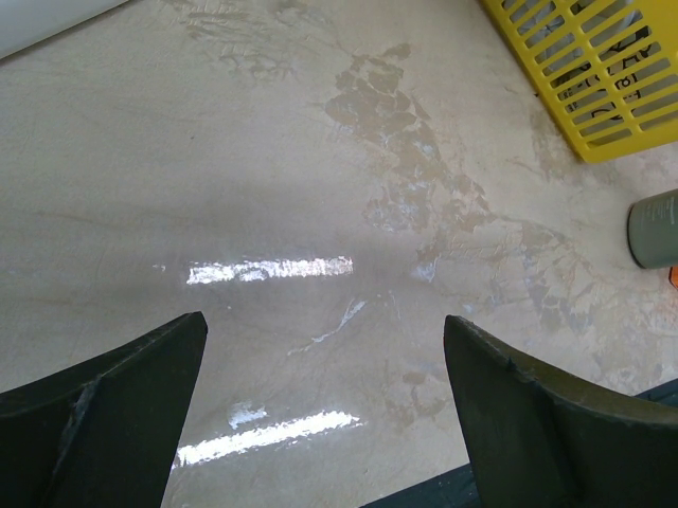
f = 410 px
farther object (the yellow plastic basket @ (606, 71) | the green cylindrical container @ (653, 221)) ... the green cylindrical container
